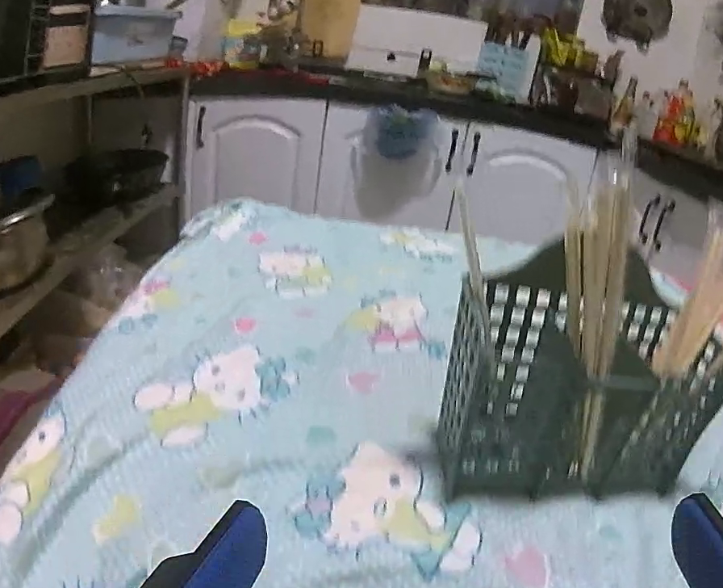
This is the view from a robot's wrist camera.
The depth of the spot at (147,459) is 294 mm.
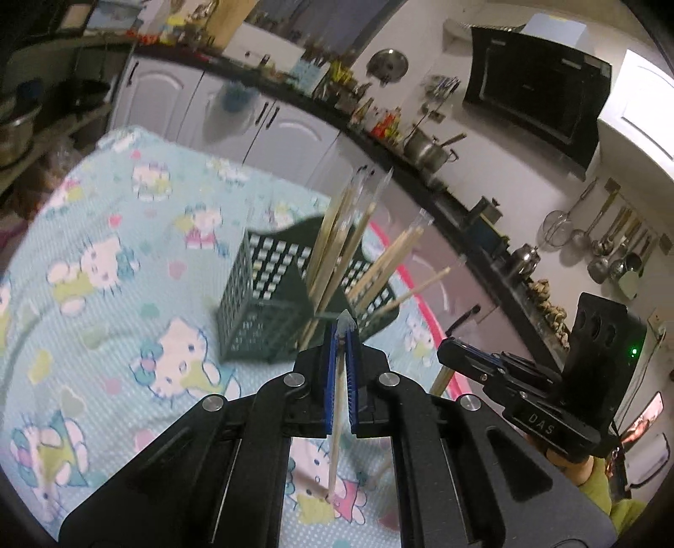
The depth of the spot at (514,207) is 1014 mm.
